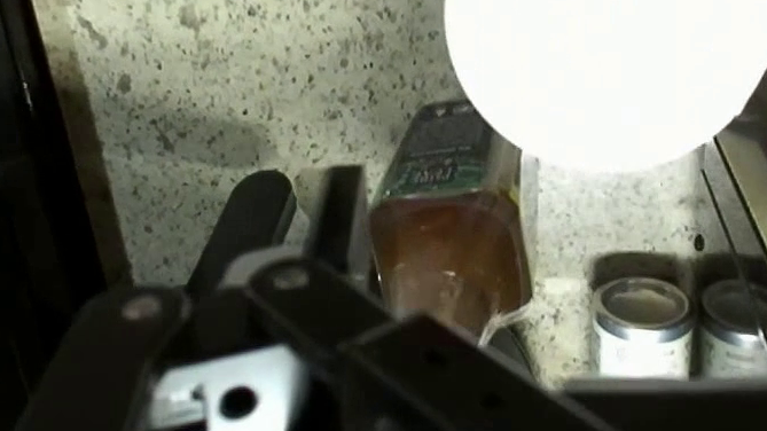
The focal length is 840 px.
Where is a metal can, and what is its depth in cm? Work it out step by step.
Position in the image: (644, 318)
Endpoints: (593, 327), (694, 327)
Size in the image = 694 − 593 = 101 px
True size ≈ 5.2 cm
Depth = focal length × true size ÷ size in the image = 840 × 5.2 ÷ 101 = 43.2 cm
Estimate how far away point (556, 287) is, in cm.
48.7
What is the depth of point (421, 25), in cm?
43.9
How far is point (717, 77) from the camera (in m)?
0.22
